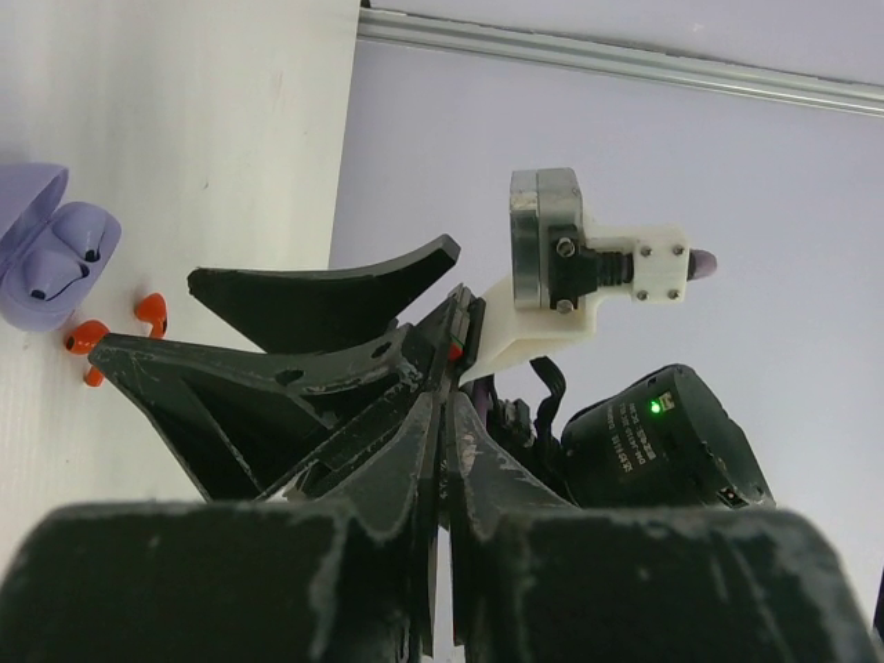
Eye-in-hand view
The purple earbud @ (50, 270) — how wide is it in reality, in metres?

Just about 0.016 metres.

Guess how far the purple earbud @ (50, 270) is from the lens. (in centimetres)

About 17.2 centimetres from the camera.

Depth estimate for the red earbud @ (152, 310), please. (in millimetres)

Around 266 millimetres.

